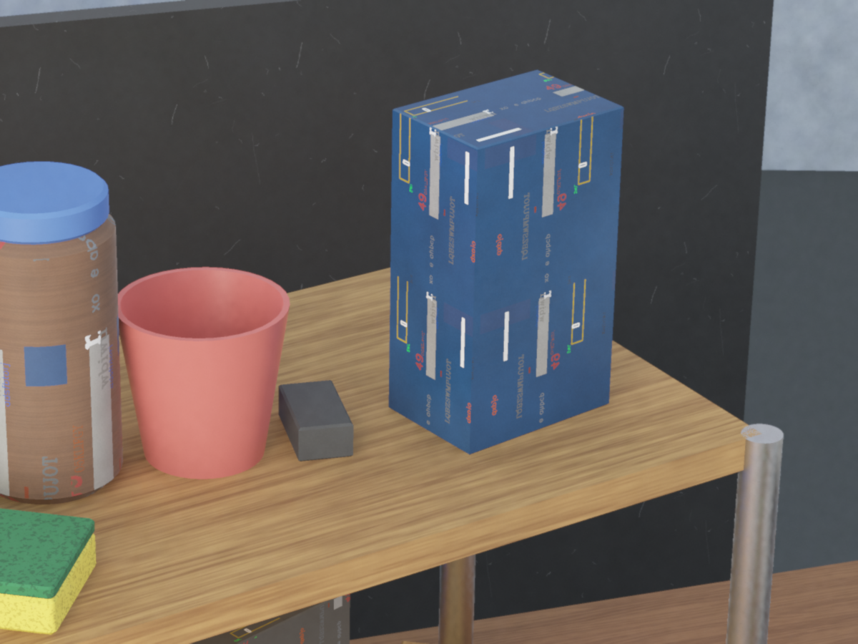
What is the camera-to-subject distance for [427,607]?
213.9cm

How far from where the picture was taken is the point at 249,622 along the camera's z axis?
4.244 ft

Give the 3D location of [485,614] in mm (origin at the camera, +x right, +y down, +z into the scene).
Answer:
(42, 217, 2158)

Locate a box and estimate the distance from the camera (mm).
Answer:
(503, 257), 1373 mm

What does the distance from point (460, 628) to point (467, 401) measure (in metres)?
0.358

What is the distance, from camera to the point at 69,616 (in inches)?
49.78

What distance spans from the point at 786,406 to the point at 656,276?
5.665 ft

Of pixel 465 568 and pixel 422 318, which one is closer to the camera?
pixel 422 318

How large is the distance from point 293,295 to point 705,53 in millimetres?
550

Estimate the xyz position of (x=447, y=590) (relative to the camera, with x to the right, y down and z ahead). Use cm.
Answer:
(1.1, 15.8, 171.5)

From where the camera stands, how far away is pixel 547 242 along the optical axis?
1.389 meters

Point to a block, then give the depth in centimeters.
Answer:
(315,421), 139.6 centimeters

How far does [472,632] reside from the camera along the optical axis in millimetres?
1734

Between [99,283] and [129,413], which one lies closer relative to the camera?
[99,283]

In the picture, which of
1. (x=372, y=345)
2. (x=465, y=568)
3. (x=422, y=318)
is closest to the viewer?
(x=422, y=318)

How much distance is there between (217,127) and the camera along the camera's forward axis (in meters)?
1.926

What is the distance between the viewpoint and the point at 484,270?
136.8cm

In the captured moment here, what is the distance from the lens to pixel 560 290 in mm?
1407

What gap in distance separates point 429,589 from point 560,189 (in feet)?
2.611
